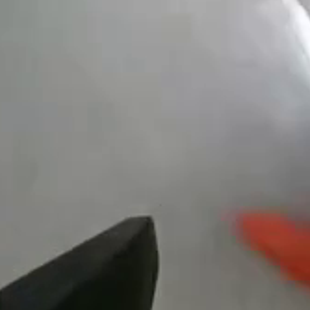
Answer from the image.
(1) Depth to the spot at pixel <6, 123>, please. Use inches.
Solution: 9.7 inches
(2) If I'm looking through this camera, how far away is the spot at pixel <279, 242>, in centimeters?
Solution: 21.4 centimeters
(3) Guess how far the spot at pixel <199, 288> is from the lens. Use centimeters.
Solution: 22.8 centimeters
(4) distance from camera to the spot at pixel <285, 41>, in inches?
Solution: 8.9 inches
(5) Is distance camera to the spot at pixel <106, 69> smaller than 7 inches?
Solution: No
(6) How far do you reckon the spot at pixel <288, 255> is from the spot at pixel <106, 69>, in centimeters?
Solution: 9.8 centimeters
